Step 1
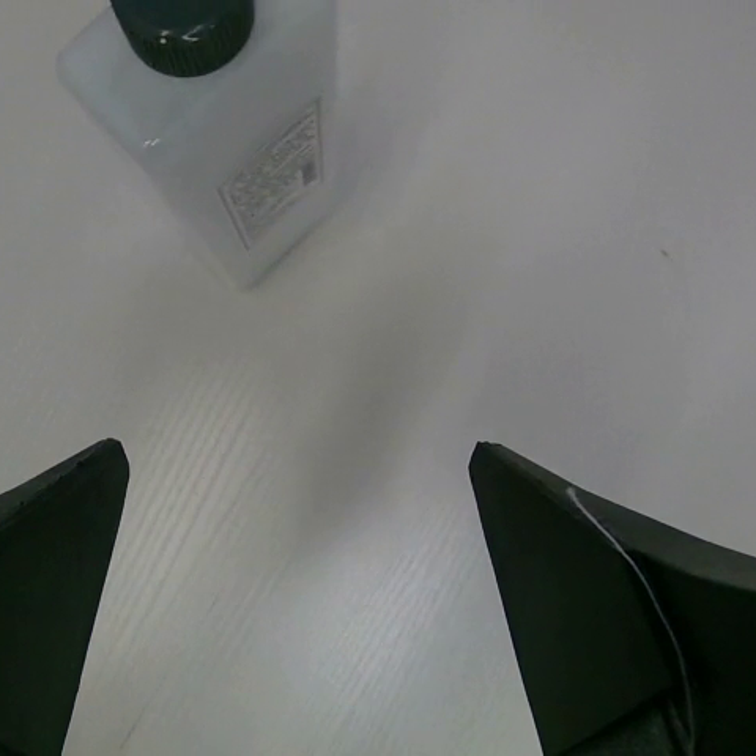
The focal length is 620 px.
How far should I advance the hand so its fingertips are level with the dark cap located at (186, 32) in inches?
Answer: 3.1 inches
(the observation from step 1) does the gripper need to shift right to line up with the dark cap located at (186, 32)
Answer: nope
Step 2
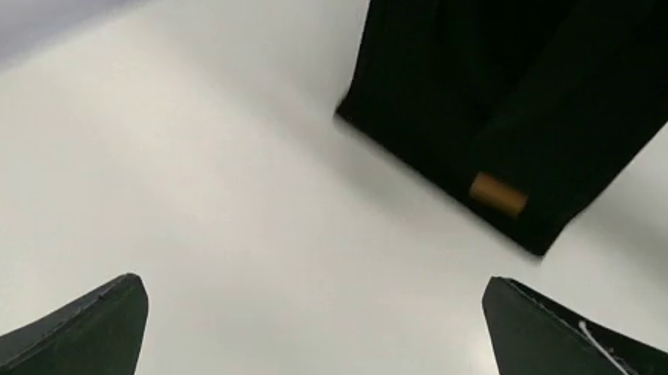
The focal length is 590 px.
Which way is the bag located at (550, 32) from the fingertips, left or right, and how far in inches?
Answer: right: 5.8 inches
